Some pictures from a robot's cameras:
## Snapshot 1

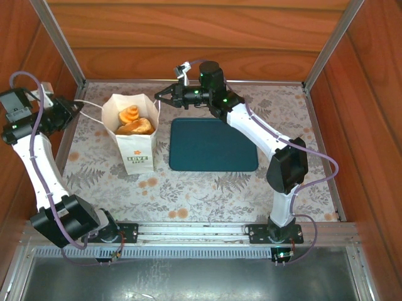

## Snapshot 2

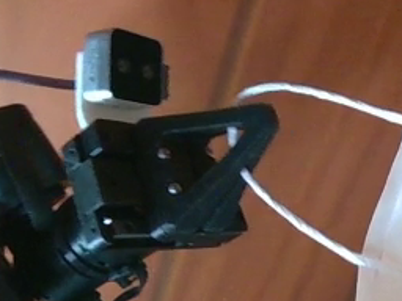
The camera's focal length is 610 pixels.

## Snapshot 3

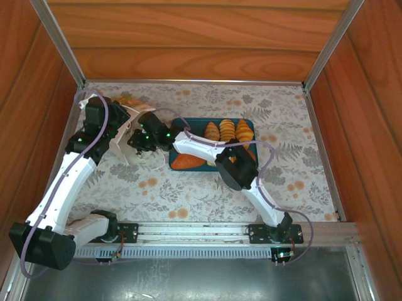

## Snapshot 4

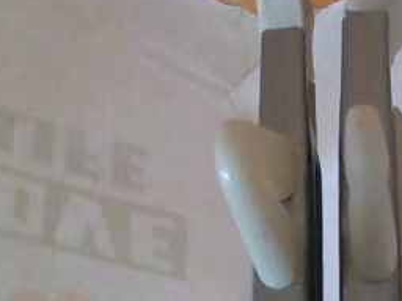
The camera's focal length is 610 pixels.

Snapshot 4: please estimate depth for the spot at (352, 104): around 8.7 centimetres
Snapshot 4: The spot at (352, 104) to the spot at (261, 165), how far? around 1.7 centimetres
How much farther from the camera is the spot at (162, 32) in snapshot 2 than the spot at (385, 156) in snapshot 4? 47.2 centimetres
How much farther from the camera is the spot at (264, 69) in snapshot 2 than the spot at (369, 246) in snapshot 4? 48.6 centimetres
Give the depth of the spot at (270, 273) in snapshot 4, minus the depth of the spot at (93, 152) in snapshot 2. -25.7 centimetres
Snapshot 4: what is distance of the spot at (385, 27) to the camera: around 9.3 centimetres
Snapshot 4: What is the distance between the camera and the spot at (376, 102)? around 8.5 centimetres
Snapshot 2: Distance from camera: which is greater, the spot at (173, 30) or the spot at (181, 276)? the spot at (181, 276)
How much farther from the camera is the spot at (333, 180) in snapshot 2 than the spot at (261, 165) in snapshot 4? 51.7 centimetres
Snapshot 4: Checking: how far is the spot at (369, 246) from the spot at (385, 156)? around 1.3 centimetres
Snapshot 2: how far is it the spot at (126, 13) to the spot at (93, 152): around 24.0 centimetres
